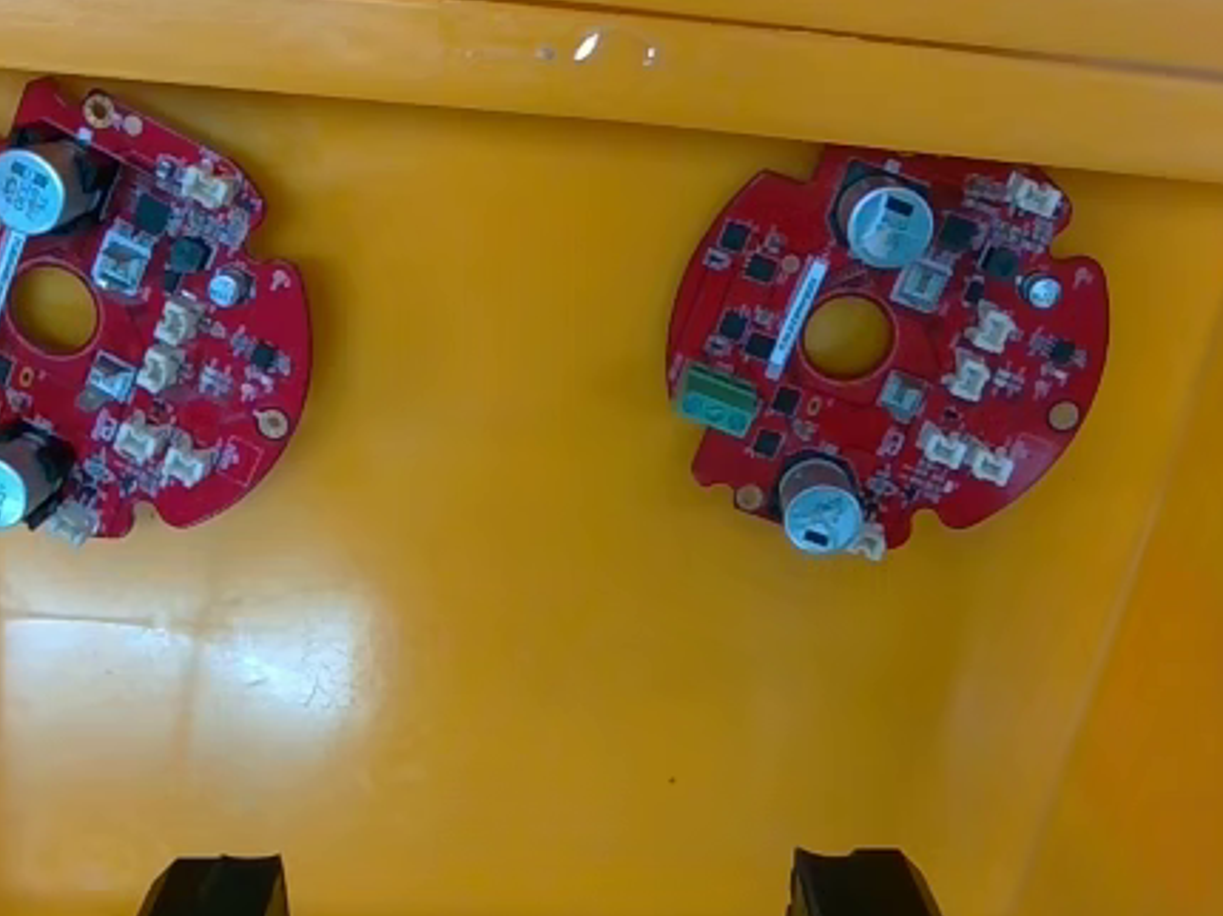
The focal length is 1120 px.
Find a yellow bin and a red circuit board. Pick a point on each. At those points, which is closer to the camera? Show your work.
Yellow bin: at (447, 704), depth ≈ 27.9 cm
Red circuit board: at (738, 297), depth ≈ 23.6 cm
Comparison: 23.6 < 27.9
Closer to the camera: red circuit board
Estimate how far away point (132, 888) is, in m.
0.299
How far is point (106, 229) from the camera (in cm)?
22.0
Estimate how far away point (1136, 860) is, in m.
0.269
